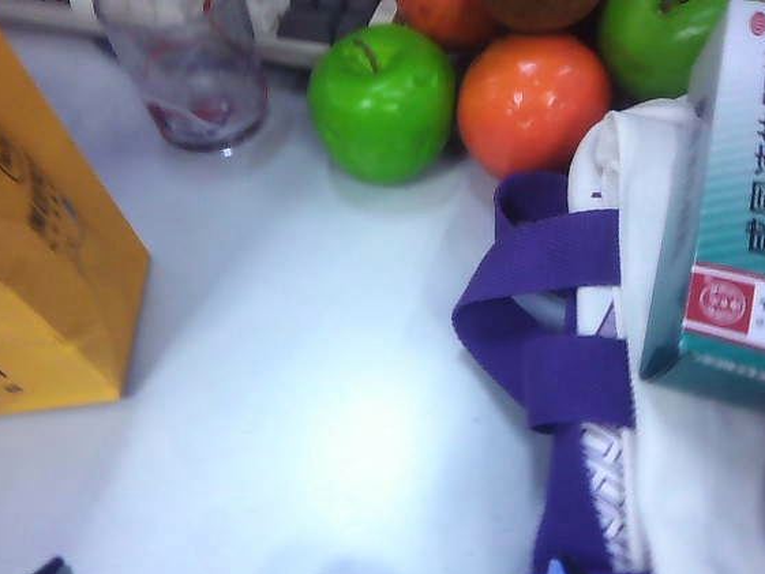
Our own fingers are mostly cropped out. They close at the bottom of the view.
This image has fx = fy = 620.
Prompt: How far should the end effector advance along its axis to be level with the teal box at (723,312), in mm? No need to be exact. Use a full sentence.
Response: The remaining forward travel before the fingers are even with the teal box is 107 mm.

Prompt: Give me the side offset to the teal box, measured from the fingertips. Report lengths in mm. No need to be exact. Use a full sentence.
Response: The left/right displacement of the teal box relative to the tool tip is 116 mm to the right.

